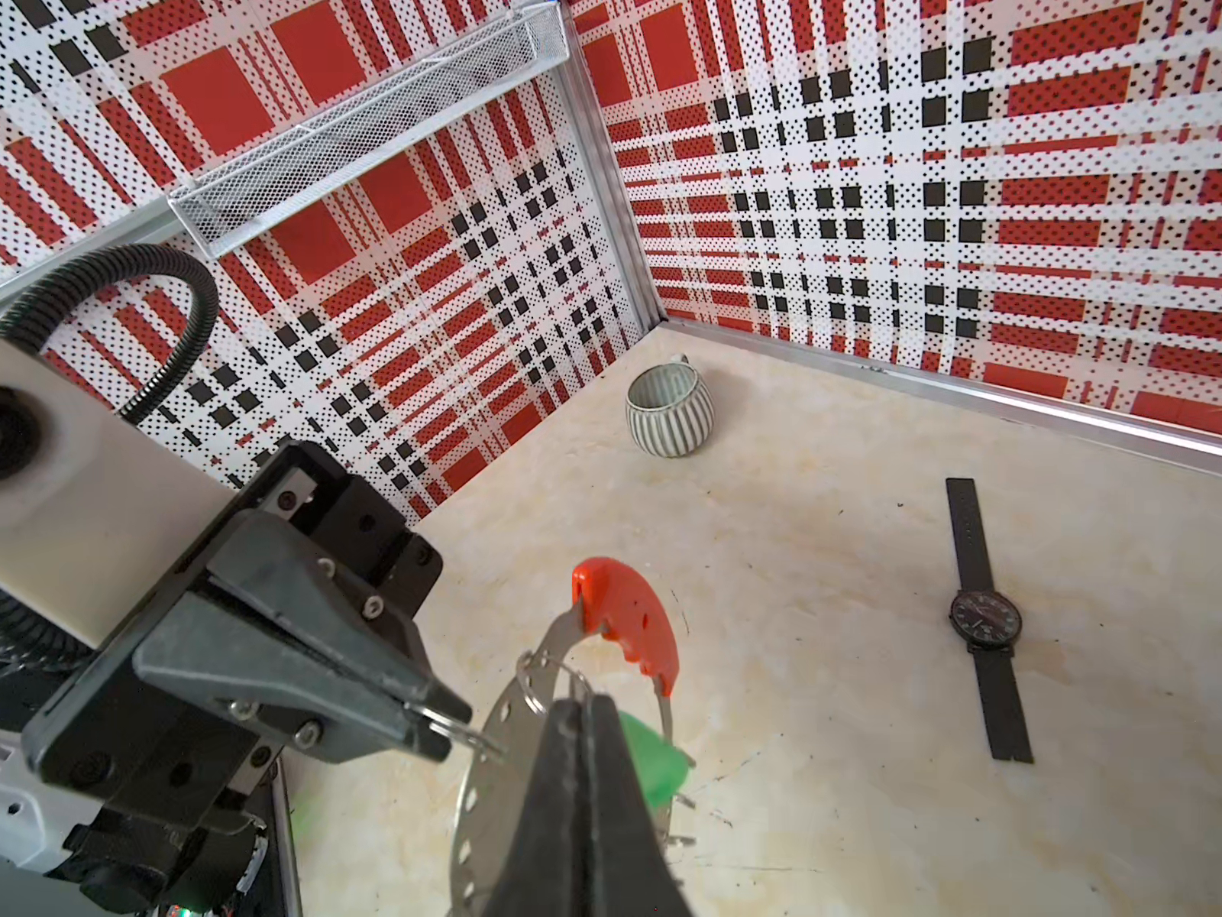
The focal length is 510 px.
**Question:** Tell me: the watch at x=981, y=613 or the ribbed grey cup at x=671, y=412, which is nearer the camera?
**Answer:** The watch

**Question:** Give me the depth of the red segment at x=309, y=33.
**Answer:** About 0.543 m

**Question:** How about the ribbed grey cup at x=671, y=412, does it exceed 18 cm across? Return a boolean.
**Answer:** False

